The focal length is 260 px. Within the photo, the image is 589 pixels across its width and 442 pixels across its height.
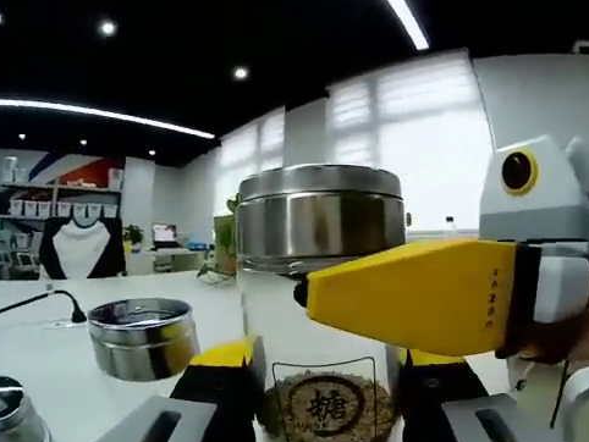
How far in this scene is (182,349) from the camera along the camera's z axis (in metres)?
0.087

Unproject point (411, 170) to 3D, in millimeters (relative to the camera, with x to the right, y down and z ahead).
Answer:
(1041, -469, 2118)

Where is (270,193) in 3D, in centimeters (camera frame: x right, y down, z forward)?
(-0.7, -0.8, 7.2)

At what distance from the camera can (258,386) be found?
0.081 m

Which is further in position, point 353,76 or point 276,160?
point 276,160

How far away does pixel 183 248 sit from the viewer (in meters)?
3.056

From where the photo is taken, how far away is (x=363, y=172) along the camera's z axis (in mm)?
72

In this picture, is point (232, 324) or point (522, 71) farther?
point (522, 71)

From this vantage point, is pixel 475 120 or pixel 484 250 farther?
pixel 475 120

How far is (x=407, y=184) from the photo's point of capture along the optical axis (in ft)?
7.012

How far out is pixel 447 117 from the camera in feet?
6.148

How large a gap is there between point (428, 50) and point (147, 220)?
5.124m

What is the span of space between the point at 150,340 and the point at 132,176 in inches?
208.44

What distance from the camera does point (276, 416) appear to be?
7.5 centimetres

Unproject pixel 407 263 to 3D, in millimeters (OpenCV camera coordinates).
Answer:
(21, 8, 44)

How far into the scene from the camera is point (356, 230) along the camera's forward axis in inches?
2.71

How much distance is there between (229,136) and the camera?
4107 millimetres

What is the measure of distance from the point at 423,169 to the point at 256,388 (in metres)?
2.332

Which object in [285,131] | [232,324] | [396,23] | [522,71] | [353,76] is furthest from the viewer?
[285,131]

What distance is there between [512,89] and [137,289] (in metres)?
2.768

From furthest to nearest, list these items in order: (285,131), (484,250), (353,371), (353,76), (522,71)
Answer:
1. (285,131)
2. (353,76)
3. (522,71)
4. (353,371)
5. (484,250)

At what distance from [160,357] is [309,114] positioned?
315.6 centimetres

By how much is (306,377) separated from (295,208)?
0.175ft
